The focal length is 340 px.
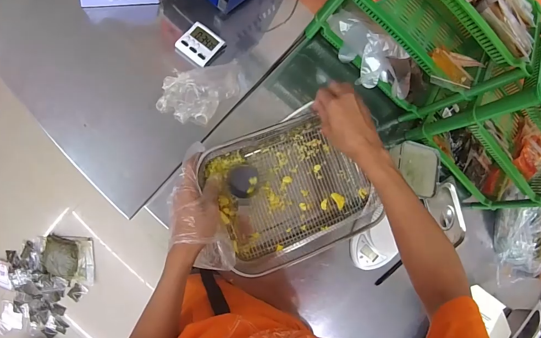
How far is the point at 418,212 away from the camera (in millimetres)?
427

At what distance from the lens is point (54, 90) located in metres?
0.533

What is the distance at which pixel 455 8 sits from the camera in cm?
38.8

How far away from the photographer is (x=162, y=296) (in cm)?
41.6

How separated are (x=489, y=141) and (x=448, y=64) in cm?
15.5

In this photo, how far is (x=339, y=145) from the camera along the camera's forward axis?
1.594ft

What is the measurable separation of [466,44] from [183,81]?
0.556 meters

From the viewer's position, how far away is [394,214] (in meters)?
0.444

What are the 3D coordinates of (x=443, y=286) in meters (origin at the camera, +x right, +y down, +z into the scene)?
(0.217, 0.150, 0.368)

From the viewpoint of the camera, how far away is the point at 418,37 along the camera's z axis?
53.7 cm

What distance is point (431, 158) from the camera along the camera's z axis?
2.079 feet

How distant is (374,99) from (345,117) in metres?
0.268

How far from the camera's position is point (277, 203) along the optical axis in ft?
1.899

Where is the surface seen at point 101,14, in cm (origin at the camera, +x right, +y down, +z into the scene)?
(-34.9, -31.5, 58.8)

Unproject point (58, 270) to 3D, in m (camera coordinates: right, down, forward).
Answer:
(-0.870, 0.449, 1.176)
